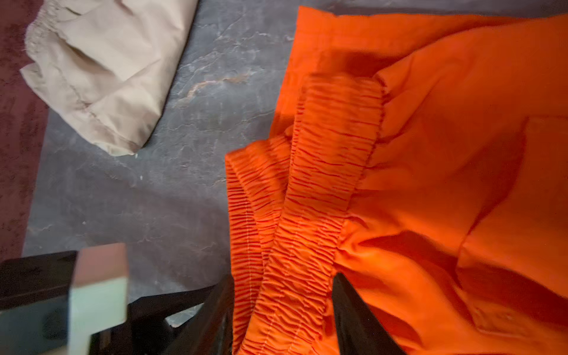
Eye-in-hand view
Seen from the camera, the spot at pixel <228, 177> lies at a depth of 16.8 cm.
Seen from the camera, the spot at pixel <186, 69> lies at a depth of 23.9 cm.
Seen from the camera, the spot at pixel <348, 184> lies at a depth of 13.9 cm.
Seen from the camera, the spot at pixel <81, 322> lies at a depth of 8.6 cm.
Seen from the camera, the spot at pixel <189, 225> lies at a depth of 23.1 cm.
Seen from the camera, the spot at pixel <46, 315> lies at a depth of 7.8 cm.
